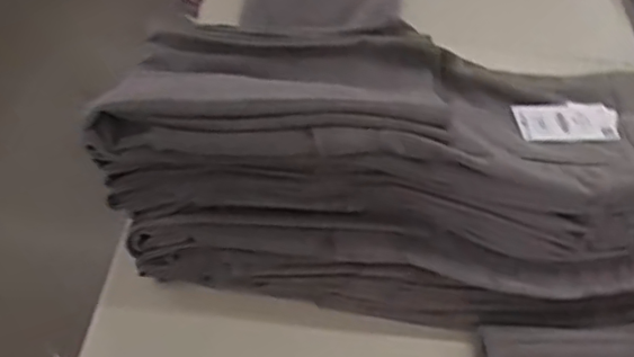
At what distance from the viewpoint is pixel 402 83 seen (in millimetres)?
839

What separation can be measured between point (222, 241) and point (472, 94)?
13.53 inches

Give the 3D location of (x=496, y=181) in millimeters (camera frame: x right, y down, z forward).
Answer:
(180, 4, 682)

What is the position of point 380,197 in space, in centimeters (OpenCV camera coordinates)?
(6.8, 2.1, 72.7)

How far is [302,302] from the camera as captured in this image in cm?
80.6

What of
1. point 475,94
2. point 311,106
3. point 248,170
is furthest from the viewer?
point 475,94

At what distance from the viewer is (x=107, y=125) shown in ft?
2.167

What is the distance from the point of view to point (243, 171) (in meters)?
0.718

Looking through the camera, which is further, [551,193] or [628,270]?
[628,270]

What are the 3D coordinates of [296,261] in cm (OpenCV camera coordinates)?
(-2.3, 9.4, 76.1)

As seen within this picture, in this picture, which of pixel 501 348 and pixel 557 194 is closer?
pixel 557 194

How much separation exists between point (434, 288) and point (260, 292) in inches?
7.95

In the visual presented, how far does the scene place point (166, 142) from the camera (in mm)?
656

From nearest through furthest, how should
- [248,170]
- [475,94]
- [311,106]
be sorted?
[311,106], [248,170], [475,94]

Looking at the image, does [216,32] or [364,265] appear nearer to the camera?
[364,265]

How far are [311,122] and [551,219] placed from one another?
292 millimetres

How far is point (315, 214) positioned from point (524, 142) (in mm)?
240

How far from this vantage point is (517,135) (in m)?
0.751

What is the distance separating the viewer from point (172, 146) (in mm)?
661

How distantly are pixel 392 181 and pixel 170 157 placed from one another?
0.228 meters

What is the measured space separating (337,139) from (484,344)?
310mm

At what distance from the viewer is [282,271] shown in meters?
0.773

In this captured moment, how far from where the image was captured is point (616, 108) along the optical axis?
2.559 ft
